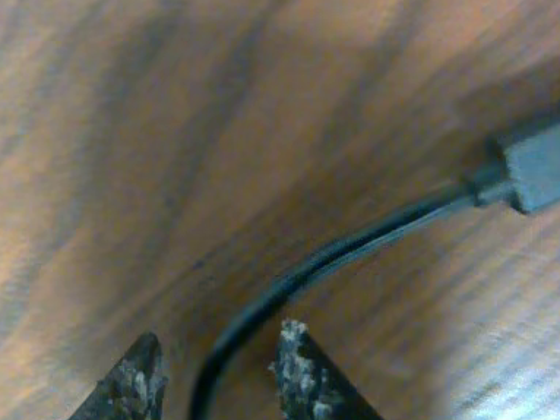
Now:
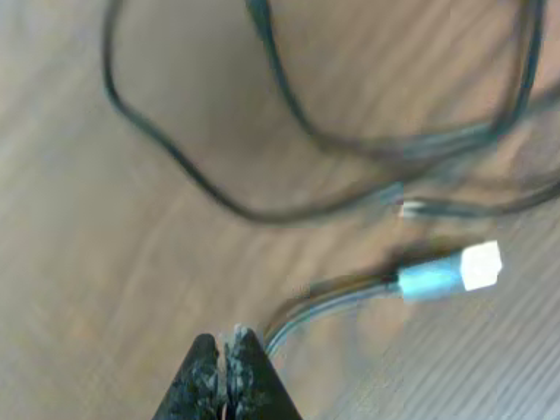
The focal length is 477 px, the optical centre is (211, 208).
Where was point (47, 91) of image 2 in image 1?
out of view
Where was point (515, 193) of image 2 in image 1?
out of view
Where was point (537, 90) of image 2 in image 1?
out of view
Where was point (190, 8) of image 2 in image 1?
out of view
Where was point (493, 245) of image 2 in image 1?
out of view
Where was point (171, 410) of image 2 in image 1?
on the gripper
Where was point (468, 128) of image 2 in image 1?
out of view
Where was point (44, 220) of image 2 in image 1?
out of view
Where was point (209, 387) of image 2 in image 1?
on the gripper
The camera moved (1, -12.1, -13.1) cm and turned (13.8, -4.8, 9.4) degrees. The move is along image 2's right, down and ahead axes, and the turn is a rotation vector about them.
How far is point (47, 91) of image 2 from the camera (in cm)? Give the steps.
In image 1: out of view, so can't triangulate
Depth ≈ 30.7 cm
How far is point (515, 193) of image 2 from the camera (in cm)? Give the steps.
In image 1: out of view, so can't triangulate
Depth ≈ 20.5 cm
